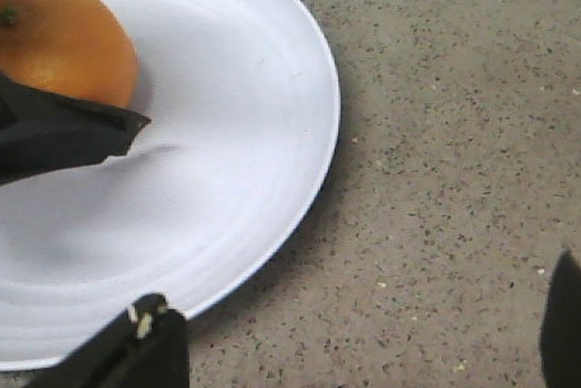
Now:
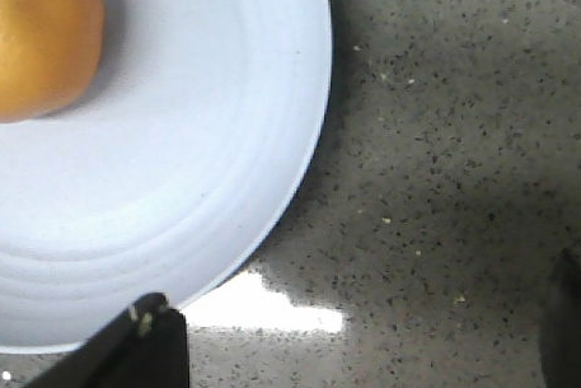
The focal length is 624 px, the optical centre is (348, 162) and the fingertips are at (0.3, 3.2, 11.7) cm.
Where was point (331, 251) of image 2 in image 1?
[324, 313]
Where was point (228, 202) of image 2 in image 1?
[226, 251]
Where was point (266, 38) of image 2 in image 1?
[277, 122]
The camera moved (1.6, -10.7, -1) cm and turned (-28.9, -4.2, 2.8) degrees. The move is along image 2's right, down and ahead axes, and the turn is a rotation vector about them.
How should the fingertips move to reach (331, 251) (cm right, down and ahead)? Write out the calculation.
In image 1: (324, 313)
Lens distortion: small
Corrected for the turn = (324, 313) rotated by (28.9, 4.2, -2.8) degrees = (370, -9)
Parallax in y = -9 - 251 = -260 px
Pixels from centre = -9 - 162 = -171 px
Depth = (focal length * move down - pixels from centre * move ahead) / parallax = (624 * (-10.7) - (-171) * (-1)) / (-260) = (-6676.8 - 171) / (-260) = -6847.8 / (-260) = 26.3 cm
Right of the camera = (x - centre x) * depth / focal length = (331 - 348) * 26.3 / 624 = -0.7 cm
Down from the camera = (y - centre y) * depth / focal length = (251 - 162) * 26.3 / 624 = 3.8 cm
From the fingertips = (right, down, depth) - fingertips = (-0.7, 3.8, 26.3) - (0.3, 3.2, 11.7) = (-1.0, 0.6, 14.6) cm
Between the fingers? no
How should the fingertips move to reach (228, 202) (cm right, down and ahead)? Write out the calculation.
In image 1: (226, 251)
Lens distortion: small
Corrected for the turn = (226, 251) rotated by (28.9, 4.2, -2.8) degrees = (265, -69)
Parallax in y = -69 - 202 = -271 px
Pixels from centre = -69 - 162 = -231 px
Depth = (focal length * move down - pixels from centre * move ahead) / parallax = (624 * (-10.7) - (-231) * (-1)) / (-271) = (-6676.8 - 231) / (-271) = -6907.8 / (-271) = 25.5 cm
Right of the camera = (x - centre x) * depth / focal length = (228 - 348) * 25.5 / 624 = -4.9 cm
Down from the camera = (y - centre y) * depth / focal length = (202 - 162) * 25.5 / 624 = 1.6 cm
From the fingertips = (right, down, depth) - fingertips = (-4.9, 1.6, 25.5) - (0.3, 3.2, 11.7) = (-5.2, -1.6, 13.8) cm
Between the fingers? no
